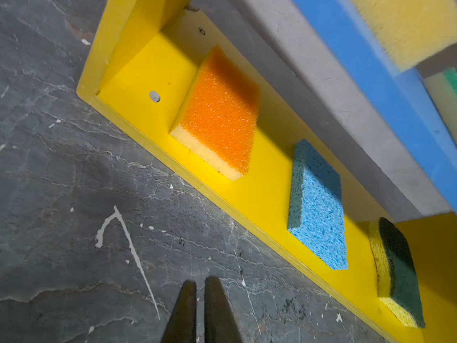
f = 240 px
Say whether the wavy sponge @ [398, 283] is left of the gripper.
Answer: No.
Should the hand be moved left or right to match up with the blue sponge @ [315, 217]?
Answer: right
Say whether the arm needs to shift left or right to align with the orange sponge @ [215, 124].
Answer: right
Figure out if the end effector must move up or down in its own image frame to point at the orange sponge @ [215, 124].
Answer: up
